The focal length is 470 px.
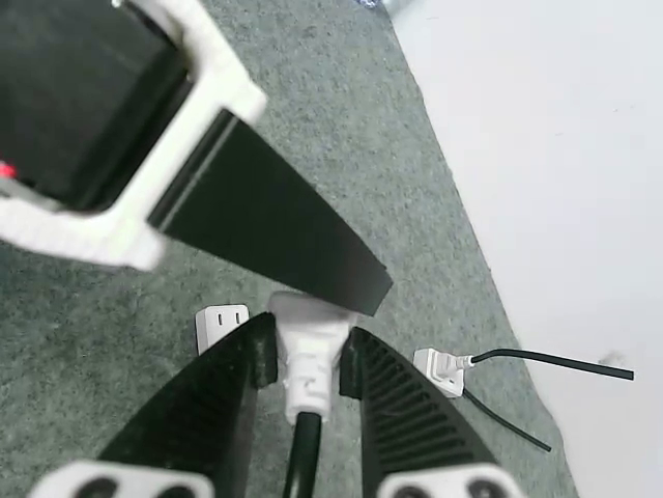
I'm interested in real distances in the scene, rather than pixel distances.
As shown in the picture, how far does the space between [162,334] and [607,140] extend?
42.5cm

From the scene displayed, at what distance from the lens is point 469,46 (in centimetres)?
52.4

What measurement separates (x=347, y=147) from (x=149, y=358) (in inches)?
10.83

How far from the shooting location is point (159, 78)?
75 millimetres

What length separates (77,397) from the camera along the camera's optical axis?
25.6 centimetres

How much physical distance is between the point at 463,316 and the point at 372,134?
21.5 centimetres

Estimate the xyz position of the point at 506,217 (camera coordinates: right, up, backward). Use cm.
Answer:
(18.5, 3.6, -52.6)

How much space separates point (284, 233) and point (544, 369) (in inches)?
20.14

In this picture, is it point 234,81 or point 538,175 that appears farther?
point 538,175

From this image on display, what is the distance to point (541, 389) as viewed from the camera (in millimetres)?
531

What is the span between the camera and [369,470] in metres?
0.086

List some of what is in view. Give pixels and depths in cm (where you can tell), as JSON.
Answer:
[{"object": "white outlet socket", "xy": [223, 325]}, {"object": "white two-prong plug", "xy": [309, 365], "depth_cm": 11.9}]

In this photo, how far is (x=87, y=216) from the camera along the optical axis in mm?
78

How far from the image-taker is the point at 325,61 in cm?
49.1

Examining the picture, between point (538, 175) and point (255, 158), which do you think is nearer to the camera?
point (255, 158)

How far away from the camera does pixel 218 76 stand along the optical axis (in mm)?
80

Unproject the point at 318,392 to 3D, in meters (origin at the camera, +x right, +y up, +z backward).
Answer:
(-0.006, -0.036, -0.116)

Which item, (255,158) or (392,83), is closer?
(255,158)
